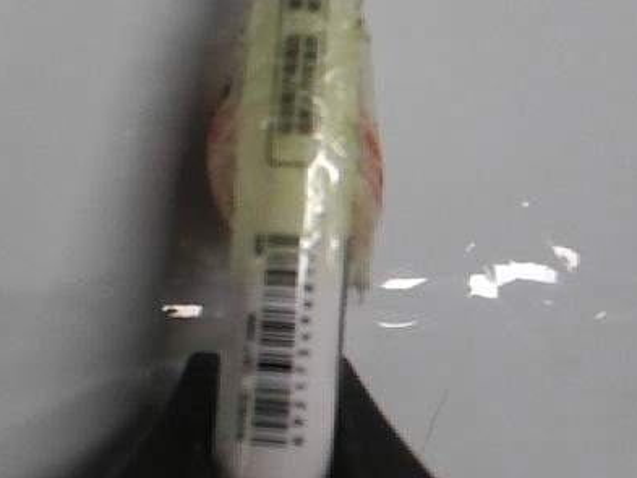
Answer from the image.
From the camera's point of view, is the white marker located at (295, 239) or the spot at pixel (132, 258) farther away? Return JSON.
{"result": "spot at pixel (132, 258)"}
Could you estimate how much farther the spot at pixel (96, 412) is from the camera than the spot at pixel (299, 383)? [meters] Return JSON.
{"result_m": 0.025}
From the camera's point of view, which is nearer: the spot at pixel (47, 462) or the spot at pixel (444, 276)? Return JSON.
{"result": "spot at pixel (47, 462)"}
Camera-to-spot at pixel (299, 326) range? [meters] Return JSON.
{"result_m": 0.090}
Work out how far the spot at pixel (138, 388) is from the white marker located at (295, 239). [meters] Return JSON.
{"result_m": 0.041}
